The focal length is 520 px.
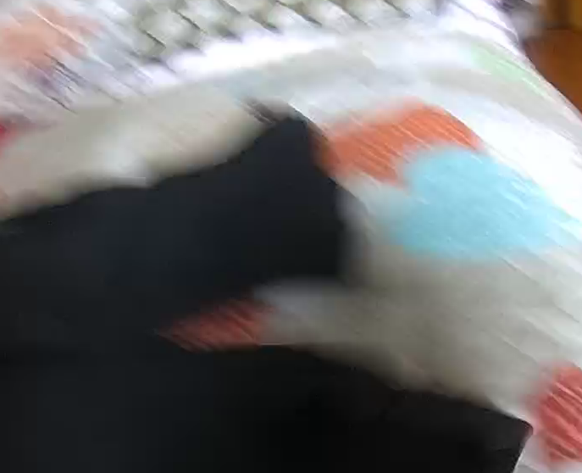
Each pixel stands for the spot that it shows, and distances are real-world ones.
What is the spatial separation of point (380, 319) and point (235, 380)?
0.063 metres

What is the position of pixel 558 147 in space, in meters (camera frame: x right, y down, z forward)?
(0.166, -0.066, 0.304)

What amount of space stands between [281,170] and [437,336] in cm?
10.8

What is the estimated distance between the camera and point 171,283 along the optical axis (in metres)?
0.244

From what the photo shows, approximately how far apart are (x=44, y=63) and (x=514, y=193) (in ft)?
2.298

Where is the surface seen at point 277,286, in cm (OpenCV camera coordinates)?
(-0.6, 2.2, 23.3)

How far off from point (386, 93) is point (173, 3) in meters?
0.415

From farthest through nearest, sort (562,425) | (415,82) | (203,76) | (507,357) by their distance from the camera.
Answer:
(203,76)
(415,82)
(507,357)
(562,425)

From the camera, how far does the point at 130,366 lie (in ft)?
0.688

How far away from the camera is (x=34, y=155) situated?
0.590m

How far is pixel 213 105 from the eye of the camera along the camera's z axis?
0.493m

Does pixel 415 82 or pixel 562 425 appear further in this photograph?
pixel 415 82

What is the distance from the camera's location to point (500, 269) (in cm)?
21.1

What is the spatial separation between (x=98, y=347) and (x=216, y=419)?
82 mm

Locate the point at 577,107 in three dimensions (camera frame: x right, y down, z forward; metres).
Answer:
(0.905, -0.485, 1.525)

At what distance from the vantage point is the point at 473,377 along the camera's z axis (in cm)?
17.2

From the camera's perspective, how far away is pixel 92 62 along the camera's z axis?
0.722 metres

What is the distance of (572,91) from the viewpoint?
5.350 ft

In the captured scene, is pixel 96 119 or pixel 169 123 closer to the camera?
pixel 169 123

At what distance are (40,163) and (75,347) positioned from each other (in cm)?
38.3

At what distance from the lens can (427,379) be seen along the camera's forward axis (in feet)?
0.581

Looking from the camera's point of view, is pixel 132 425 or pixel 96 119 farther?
pixel 96 119

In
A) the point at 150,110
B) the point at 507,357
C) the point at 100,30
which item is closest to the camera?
the point at 507,357
